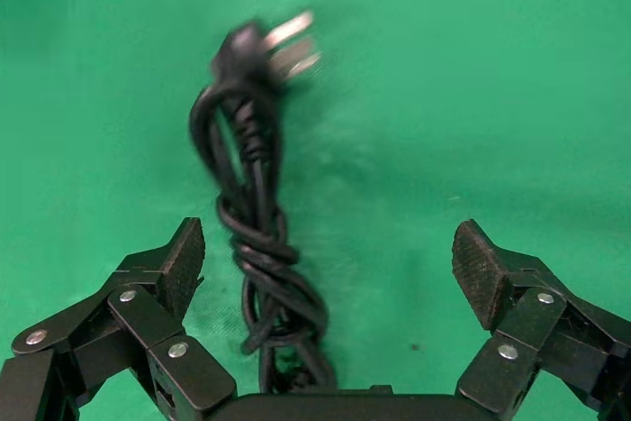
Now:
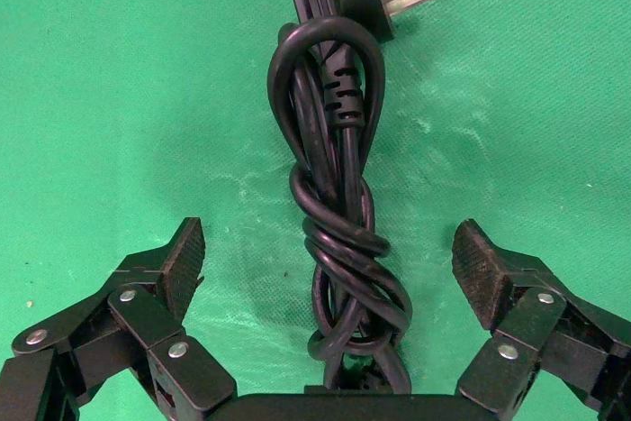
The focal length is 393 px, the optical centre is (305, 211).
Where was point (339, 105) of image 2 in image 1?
[248, 144]
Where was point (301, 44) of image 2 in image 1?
[214, 100]
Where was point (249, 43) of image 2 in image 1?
[184, 102]
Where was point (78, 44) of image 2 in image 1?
[47, 108]
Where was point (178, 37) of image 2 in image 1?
[128, 100]
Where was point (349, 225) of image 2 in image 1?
[267, 240]
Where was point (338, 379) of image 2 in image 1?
[270, 378]
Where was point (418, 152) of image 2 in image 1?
[321, 180]
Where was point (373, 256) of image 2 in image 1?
[289, 264]
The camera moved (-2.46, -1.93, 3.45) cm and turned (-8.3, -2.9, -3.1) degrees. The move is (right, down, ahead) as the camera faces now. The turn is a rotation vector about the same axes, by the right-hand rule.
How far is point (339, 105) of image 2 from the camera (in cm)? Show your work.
In image 1: (248, 144)
Lens distortion: small
Corrected for the turn = (248, 144) rotated by (8.3, 2.9, 3.1) degrees = (272, 82)
Shift in x = 272 - 339 = -67 px
Pixels from centre = 272 - 305 = -33 px
Depth = (focal length · move right - pixels from centre · move ahead) / shift = (393 · (-2.46) - (-33) · 3.45) / (-67) = (-966.78 - (-113.85)) / (-67) = -852.93 / (-67) = 12.7 cm
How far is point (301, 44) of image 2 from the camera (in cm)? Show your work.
In image 1: (214, 100)
Lens distortion: small
Corrected for the turn = (214, 100) rotated by (8.3, 2.9, 3.1) degrees = (238, 32)
Shift in x = 238 - 301 = -63 px
Pixels from centre = 238 - 305 = -67 px
Depth = (focal length · move right - pixels from centre · move ahead) / shift = (393 · (-2.46) - (-67) · 3.45) / (-63) = (-966.78 - (-231.15)) / (-63) = -735.63 / (-63) = 11.7 cm
